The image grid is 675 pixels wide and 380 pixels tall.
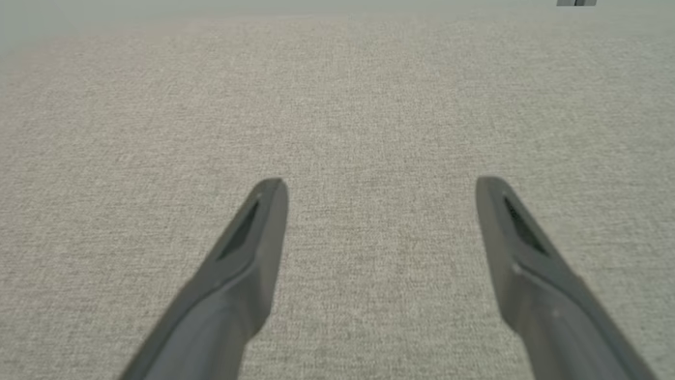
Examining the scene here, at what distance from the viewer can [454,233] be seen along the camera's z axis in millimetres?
202

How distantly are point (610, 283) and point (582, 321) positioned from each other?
132mm

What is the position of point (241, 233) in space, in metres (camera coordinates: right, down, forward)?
(-0.018, 0.008, 0.093)

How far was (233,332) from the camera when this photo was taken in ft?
0.26

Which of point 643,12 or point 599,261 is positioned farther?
point 643,12

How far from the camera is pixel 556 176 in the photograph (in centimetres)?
21.9

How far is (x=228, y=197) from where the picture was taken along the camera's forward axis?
23.3 centimetres

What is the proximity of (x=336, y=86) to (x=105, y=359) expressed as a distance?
0.19 meters

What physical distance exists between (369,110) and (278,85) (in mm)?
71

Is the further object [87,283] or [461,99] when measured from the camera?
[461,99]

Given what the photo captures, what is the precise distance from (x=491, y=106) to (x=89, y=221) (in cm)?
21.5

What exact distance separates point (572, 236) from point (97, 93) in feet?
1.00

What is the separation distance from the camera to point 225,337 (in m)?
0.08

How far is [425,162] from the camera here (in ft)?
0.78

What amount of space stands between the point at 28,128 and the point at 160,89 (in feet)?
0.26

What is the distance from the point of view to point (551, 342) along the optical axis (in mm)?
67

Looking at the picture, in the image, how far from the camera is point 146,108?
0.999ft

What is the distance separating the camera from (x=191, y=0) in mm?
702

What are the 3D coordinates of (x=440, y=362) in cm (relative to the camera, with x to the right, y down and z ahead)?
(3.6, 5.9, 16.6)

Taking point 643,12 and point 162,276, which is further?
point 643,12

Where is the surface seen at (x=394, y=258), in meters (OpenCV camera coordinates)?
(0.023, 0.028, 0.196)

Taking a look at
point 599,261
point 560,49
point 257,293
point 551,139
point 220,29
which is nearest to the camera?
point 257,293

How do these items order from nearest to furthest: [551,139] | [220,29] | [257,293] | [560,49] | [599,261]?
1. [257,293]
2. [599,261]
3. [551,139]
4. [560,49]
5. [220,29]
